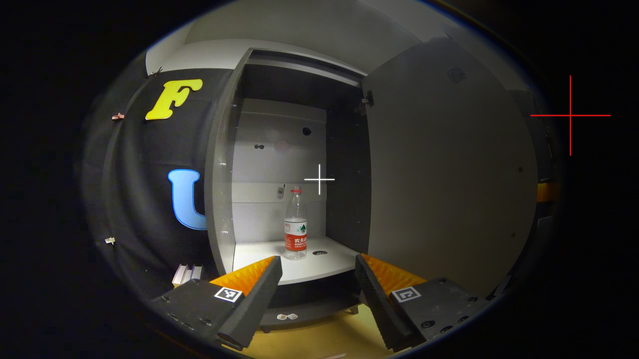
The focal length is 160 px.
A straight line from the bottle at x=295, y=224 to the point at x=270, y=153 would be 12.2 inches long.
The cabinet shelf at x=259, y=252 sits 17.0 inches from the camera.
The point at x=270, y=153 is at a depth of 22.0 inches.
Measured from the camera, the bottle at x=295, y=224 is 16.1 inches away.
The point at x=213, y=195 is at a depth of 8.8 inches.
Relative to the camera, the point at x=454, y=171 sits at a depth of 7.8 inches.
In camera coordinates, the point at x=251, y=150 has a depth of 20.8 inches.
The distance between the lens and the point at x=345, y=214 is 19.9 inches.
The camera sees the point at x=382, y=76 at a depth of 12.5 inches.
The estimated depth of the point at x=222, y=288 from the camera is 2.6 inches.
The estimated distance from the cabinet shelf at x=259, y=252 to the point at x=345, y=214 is 12.2 inches.
